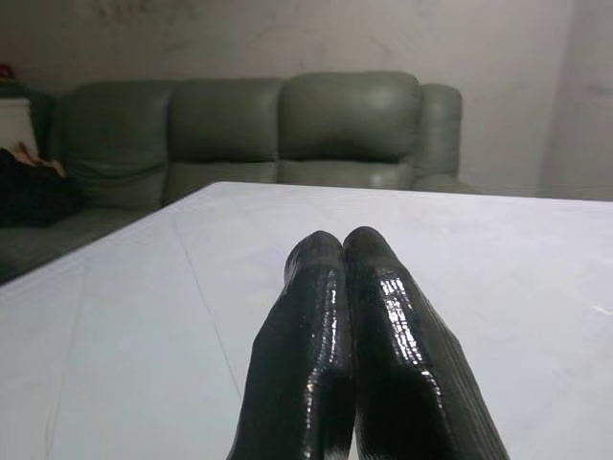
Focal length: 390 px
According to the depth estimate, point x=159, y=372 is 26.9 cm from the camera.
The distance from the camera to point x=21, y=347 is 29.8 cm.
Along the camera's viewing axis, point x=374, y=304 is 6.7 cm out.
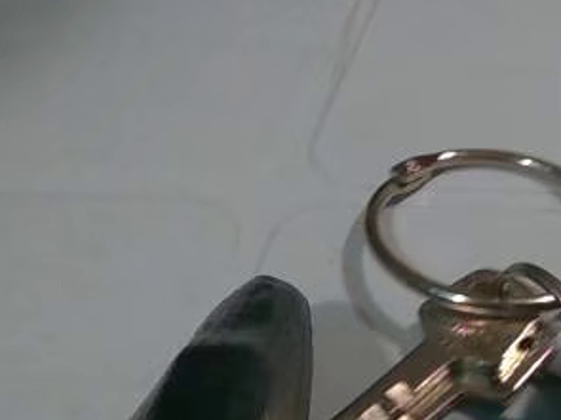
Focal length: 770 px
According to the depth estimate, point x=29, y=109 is 15.7 cm from the camera.
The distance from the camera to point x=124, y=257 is 12.5 cm.
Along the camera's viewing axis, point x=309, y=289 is 11.5 cm out.
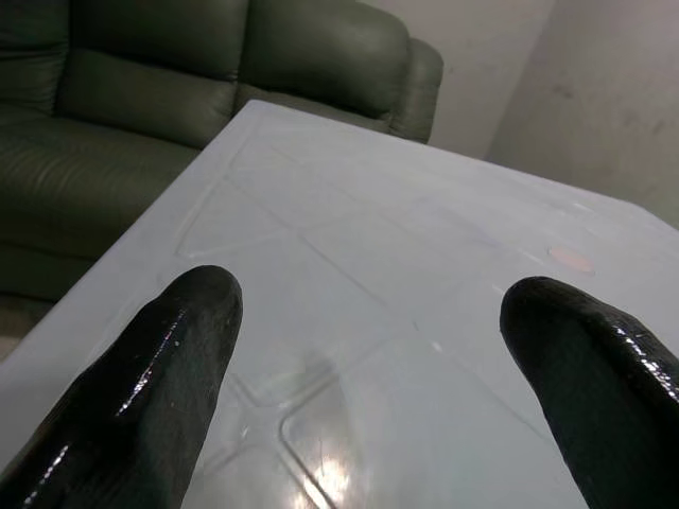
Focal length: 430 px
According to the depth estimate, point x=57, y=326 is 18.1 cm from the camera.
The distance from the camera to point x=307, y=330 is 22.8 cm.
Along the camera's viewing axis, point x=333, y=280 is 28.1 cm out.
